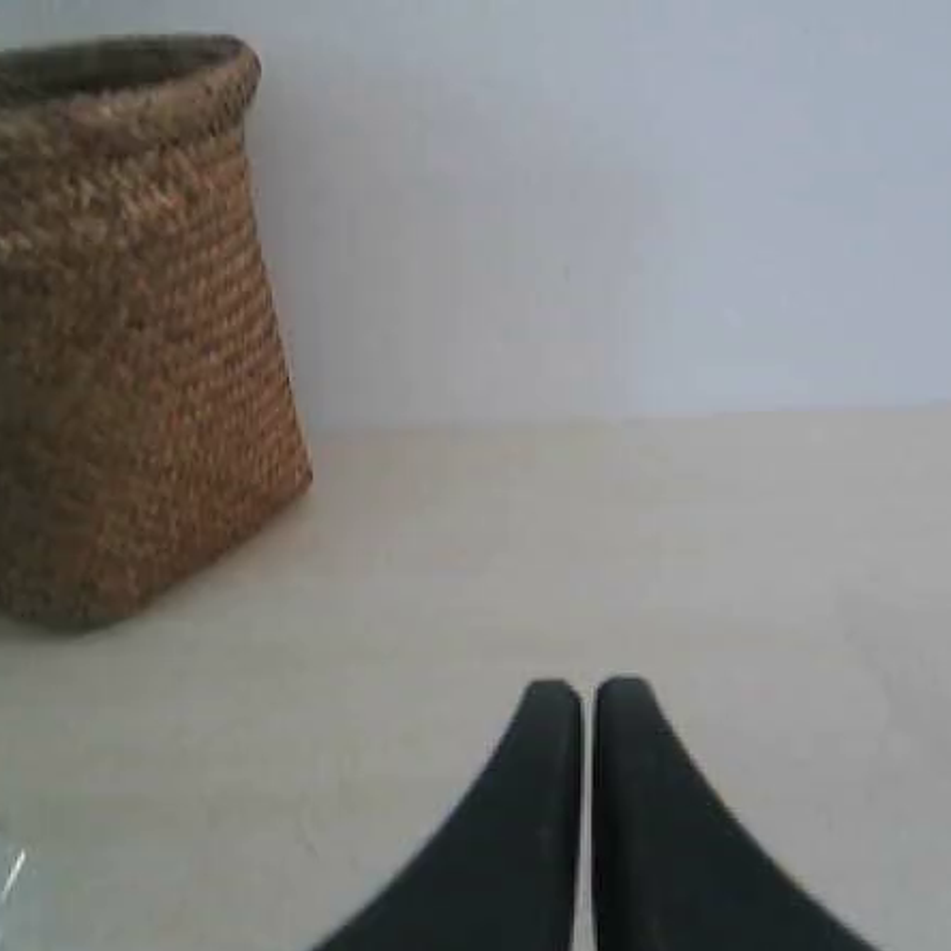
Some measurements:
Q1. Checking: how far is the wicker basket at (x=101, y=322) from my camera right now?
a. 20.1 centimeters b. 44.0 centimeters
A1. b. 44.0 centimeters

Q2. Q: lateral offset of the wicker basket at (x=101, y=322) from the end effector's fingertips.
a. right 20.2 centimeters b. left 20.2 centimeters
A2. b. left 20.2 centimeters

